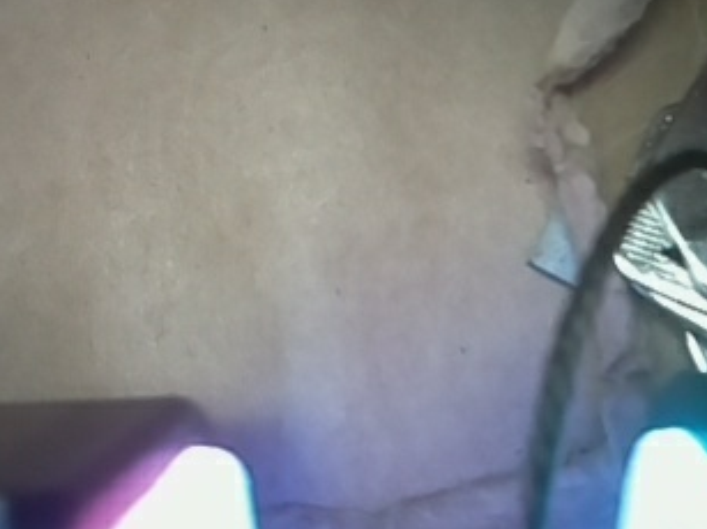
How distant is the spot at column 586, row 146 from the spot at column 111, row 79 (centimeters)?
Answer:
About 4.8 cm
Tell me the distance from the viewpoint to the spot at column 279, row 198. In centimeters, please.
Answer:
About 7.5 cm
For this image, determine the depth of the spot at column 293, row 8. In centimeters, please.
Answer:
About 7.7 cm
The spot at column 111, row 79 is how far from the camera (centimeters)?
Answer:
About 7.7 cm
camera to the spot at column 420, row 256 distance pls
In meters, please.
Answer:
About 0.074 m
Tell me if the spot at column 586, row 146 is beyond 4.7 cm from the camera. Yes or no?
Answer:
Yes
